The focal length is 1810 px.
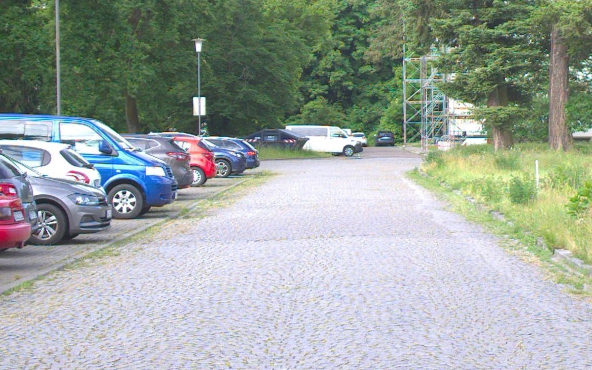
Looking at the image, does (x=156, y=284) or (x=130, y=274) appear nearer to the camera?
(x=156, y=284)

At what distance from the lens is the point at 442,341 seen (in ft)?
42.8

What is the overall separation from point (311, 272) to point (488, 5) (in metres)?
58.2

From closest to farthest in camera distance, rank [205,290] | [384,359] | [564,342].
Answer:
[384,359] < [564,342] < [205,290]

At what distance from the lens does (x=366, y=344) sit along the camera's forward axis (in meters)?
12.8

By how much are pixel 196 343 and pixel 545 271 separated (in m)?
7.62

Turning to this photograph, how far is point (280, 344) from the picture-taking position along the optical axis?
505 inches

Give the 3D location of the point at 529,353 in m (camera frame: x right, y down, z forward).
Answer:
(1.60, 1.15, 12.38)

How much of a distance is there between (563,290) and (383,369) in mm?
6465

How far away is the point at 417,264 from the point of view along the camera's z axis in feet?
66.8

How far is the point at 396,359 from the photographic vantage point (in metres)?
12.0

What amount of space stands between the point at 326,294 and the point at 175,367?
16.5 feet

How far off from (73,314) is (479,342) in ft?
13.4

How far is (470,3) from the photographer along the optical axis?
76002 millimetres

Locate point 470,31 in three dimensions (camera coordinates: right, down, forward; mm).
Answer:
(7309, -6372, 75483)

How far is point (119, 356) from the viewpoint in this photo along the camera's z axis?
40.6ft

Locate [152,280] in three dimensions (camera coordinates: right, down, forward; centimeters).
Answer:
(-152, 100, 1916)

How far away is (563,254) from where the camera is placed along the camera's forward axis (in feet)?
74.0

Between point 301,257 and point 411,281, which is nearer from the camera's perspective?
point 411,281

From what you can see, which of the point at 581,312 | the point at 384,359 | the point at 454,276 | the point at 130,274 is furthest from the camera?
the point at 130,274

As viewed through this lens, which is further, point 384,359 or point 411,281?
point 411,281

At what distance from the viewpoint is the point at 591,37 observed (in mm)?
71849

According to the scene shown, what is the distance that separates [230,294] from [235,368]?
512cm
